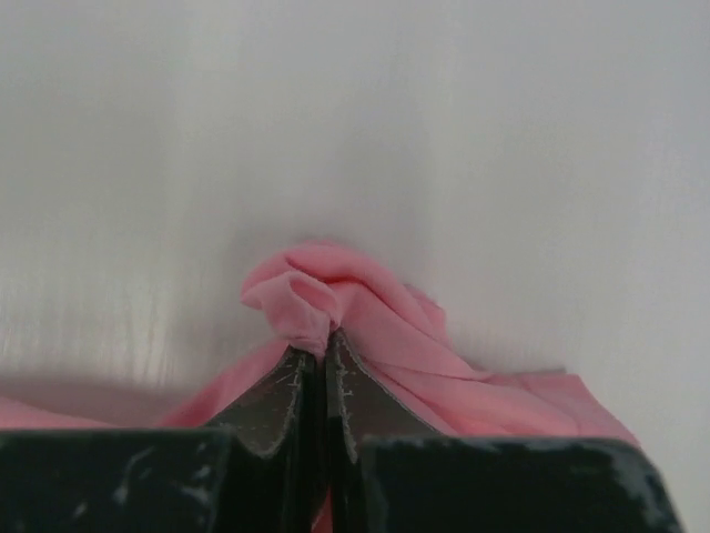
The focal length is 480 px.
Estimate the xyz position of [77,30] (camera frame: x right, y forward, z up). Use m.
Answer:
(-0.086, 0.145, 0.073)

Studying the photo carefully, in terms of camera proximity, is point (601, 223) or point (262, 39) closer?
point (262, 39)

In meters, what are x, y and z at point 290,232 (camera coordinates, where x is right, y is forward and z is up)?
(-0.022, 0.161, 0.011)

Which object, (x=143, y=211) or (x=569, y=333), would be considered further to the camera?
(x=569, y=333)

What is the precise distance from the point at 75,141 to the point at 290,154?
67mm

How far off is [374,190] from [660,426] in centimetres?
15.3

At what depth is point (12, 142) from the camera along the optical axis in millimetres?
140

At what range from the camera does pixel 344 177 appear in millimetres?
166

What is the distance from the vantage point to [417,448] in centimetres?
3.4

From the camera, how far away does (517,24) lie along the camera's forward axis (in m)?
0.183

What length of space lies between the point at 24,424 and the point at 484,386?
0.142 m

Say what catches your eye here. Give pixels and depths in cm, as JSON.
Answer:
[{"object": "pink t-shirt", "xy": [331, 293], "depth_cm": 15.1}]

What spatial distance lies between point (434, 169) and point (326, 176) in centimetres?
4.0

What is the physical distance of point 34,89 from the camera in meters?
0.142

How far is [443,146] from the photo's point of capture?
0.575 feet

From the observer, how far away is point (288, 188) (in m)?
0.161

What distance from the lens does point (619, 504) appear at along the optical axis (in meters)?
0.032

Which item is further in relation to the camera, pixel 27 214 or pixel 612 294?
pixel 612 294
